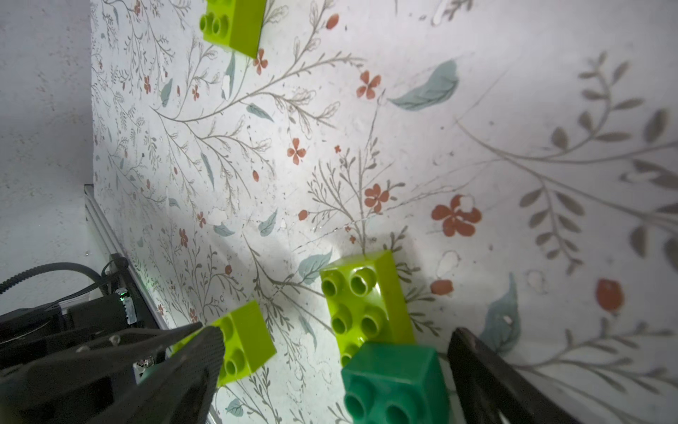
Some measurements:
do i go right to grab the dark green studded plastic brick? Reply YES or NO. YES.
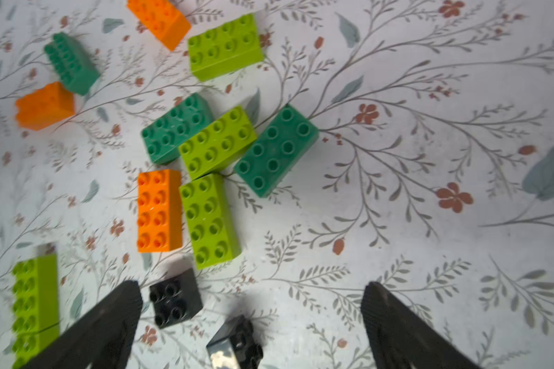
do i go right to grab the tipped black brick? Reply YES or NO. NO.
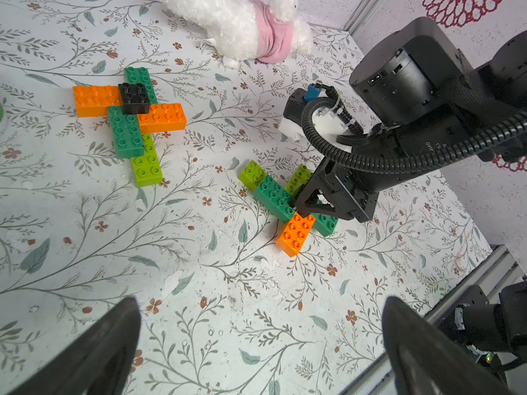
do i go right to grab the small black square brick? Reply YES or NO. NO.
